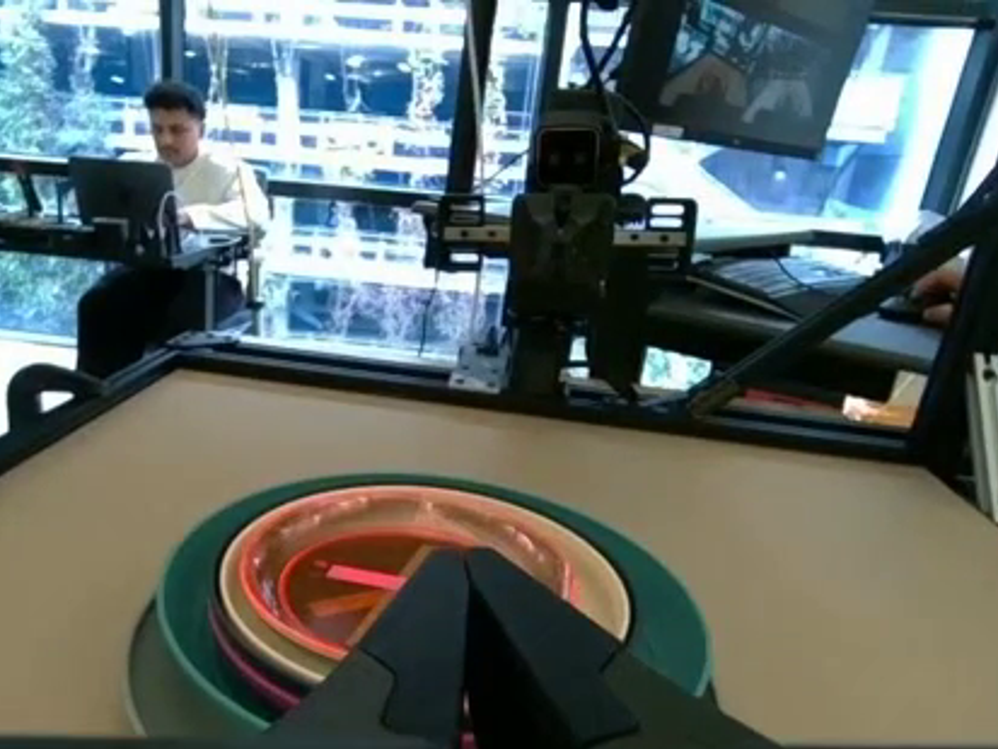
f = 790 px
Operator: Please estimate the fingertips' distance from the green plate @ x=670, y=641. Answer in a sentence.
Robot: The distance separating the green plate @ x=670, y=641 from the fingertips is 10.7 inches.
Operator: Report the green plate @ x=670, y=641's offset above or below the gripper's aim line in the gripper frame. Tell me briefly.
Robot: Go 5.7 inches down.
